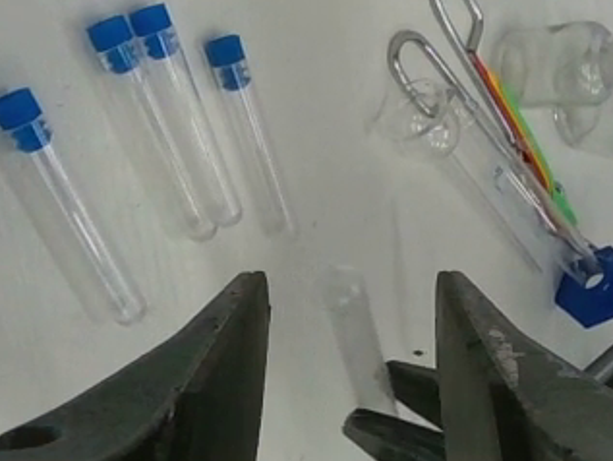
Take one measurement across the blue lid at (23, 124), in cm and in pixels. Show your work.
Real size ~ 1.8 cm
Edge pixels: (8, 94), (36, 149)
Apparent size = sqrt((36 - 8)**2 + (149 - 94)**2) = 62 px
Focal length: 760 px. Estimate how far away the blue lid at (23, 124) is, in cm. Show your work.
Distance from the camera = focal length * real size / apparent size = 760 * 1.8 / 62 = 22.1 cm
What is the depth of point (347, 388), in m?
0.340
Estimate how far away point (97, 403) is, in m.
0.085
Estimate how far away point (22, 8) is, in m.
0.228
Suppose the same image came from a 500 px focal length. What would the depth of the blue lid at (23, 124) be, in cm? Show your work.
Distance from the camera = focal length * real size / apparent size = 500 * 1.8 / 62 = 14.5 cm
